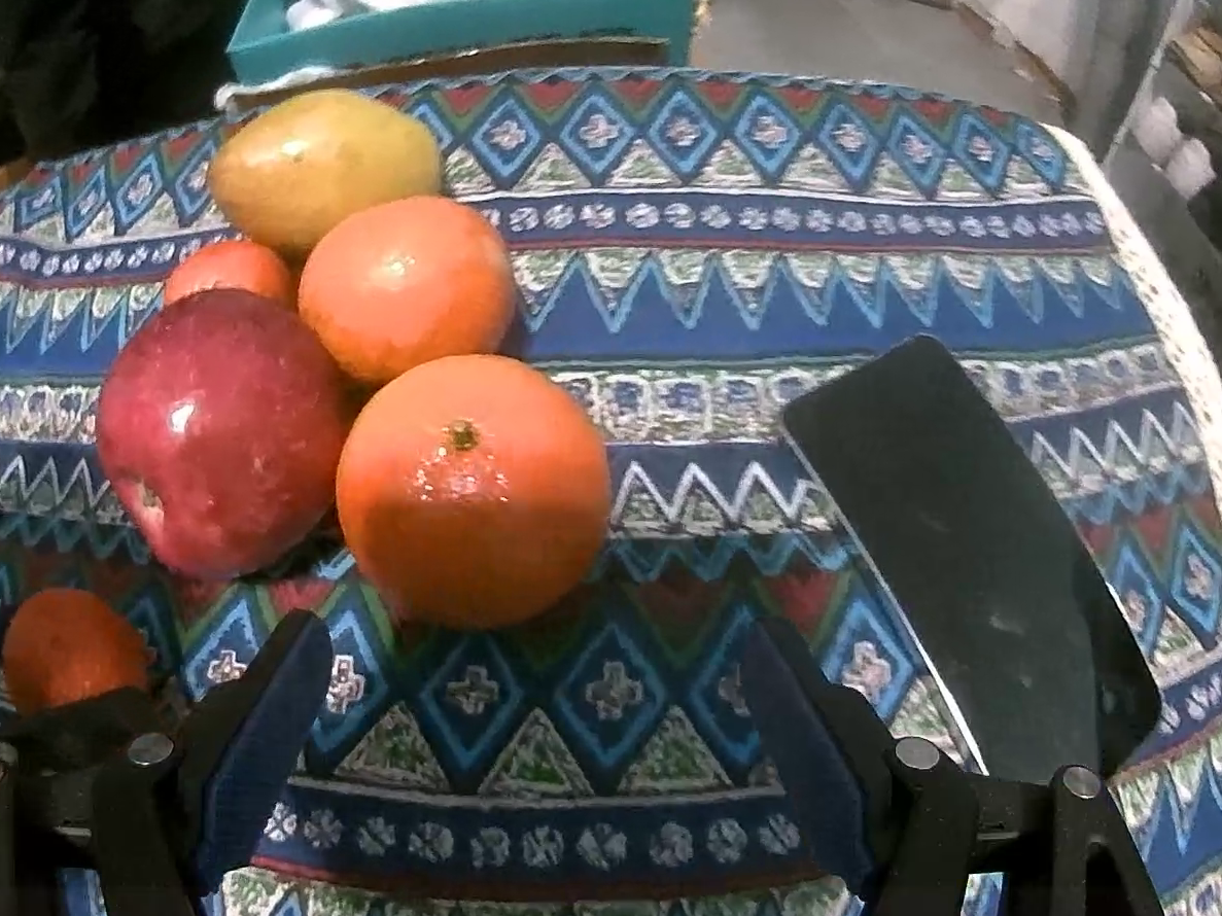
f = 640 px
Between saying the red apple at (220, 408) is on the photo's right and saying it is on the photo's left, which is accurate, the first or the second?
the second
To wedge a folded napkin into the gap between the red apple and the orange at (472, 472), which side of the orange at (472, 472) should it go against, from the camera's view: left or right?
left
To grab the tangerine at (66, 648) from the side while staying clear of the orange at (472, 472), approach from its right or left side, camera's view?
left
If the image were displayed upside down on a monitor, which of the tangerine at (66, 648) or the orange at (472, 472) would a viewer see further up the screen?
the tangerine
